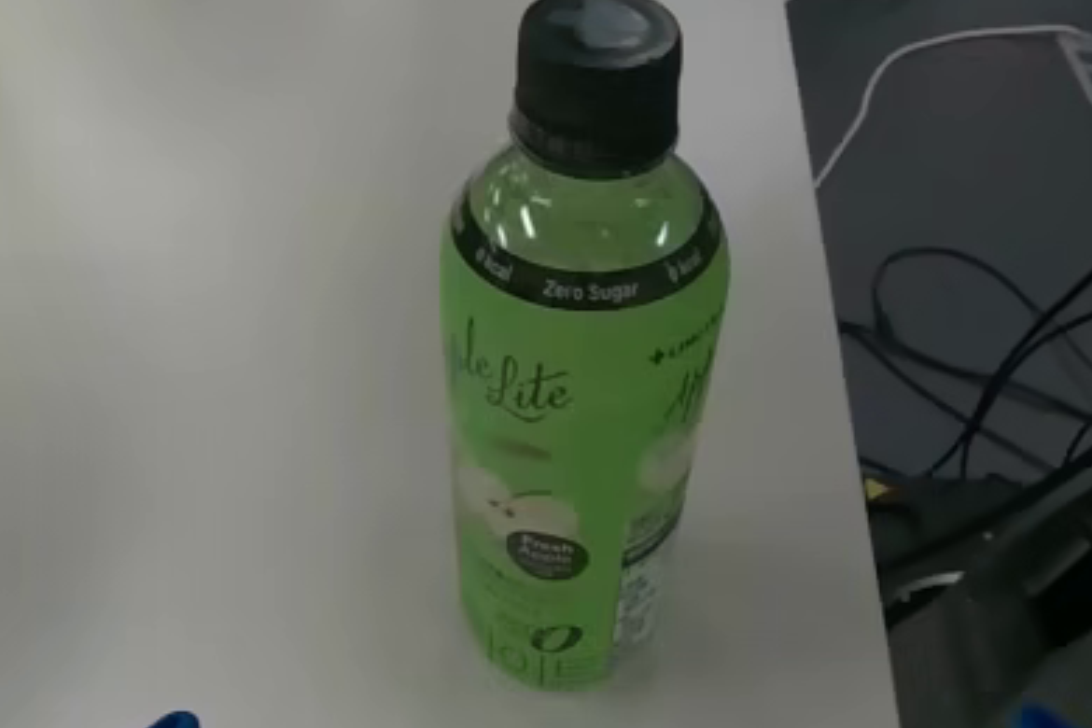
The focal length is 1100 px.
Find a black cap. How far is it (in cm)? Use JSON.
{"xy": [592, 82], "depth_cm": 19.1}
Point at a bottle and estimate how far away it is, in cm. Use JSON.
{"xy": [583, 301], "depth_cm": 21.4}
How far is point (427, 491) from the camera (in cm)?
38.4
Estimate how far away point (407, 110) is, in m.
0.52
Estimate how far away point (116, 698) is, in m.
0.33
